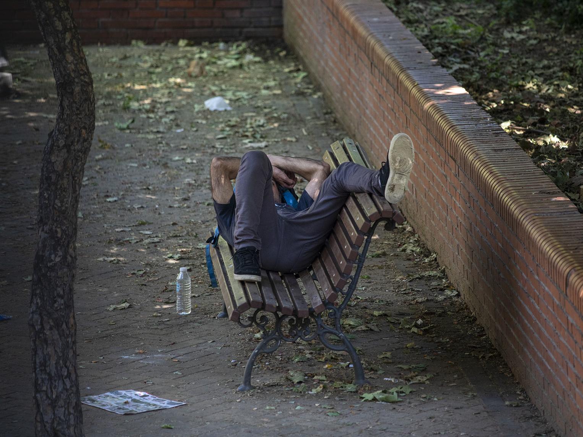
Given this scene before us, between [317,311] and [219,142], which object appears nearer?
[317,311]

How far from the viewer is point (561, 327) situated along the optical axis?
324 inches

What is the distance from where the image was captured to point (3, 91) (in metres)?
20.8

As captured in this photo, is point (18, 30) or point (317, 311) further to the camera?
point (18, 30)

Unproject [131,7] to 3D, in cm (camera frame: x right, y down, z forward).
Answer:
(-224, -295, 2497)

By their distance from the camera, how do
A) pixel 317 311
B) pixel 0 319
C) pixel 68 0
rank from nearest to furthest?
pixel 68 0
pixel 317 311
pixel 0 319

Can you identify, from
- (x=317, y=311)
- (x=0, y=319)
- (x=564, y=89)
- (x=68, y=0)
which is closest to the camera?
(x=68, y=0)

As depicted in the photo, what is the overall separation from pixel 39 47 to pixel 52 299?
17170 mm

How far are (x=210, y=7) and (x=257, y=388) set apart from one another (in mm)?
16081

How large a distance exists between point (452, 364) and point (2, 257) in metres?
4.50

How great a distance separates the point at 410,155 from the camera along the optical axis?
9305mm

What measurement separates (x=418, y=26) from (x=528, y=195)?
10.3 metres

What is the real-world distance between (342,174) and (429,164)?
10.3 feet

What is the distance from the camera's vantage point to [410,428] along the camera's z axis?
8.53m

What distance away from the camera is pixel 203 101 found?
20452 millimetres

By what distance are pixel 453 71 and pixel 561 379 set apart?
882 centimetres

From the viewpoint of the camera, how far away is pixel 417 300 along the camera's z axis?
38.5 feet

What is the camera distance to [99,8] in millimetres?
24896

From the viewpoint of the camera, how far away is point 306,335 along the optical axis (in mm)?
9734

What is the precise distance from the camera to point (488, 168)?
1042cm

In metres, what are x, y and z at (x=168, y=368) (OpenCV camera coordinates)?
(-0.70, 0.85, 10.11)

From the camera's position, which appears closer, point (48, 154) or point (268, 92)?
point (48, 154)

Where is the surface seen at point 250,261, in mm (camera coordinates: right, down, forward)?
(-222, 233, 9652)
